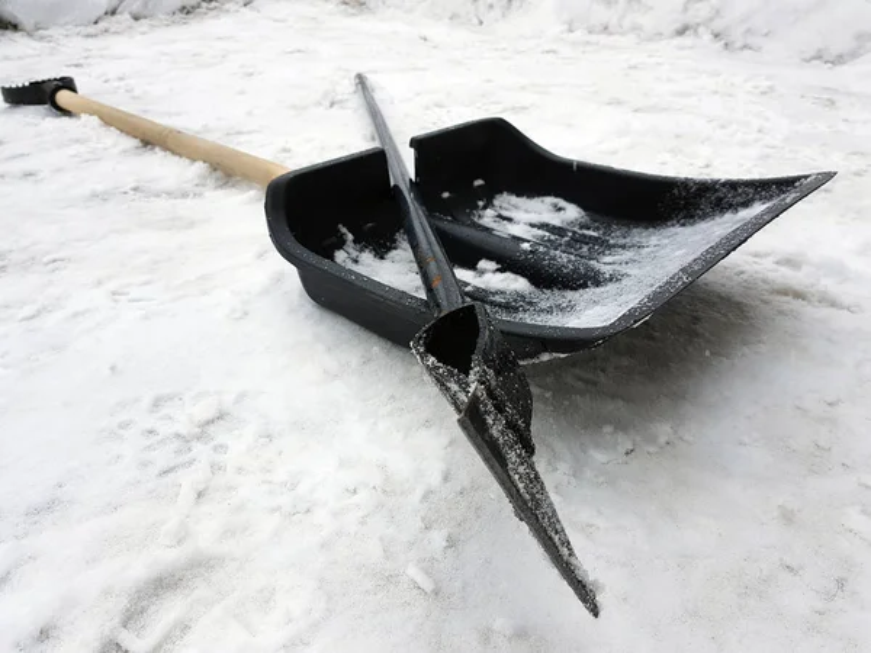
Query: How long is the black plastic shovel blade located at [498, 232], as best you can tell? Give it in centimeters. No need to be exact. Number only.
Result: 47
Query: How much distance separates the camera from the black plastic shovel blade located at [498, 232]? Give it in centimeters. No need to be exact. Number only.
Result: 75
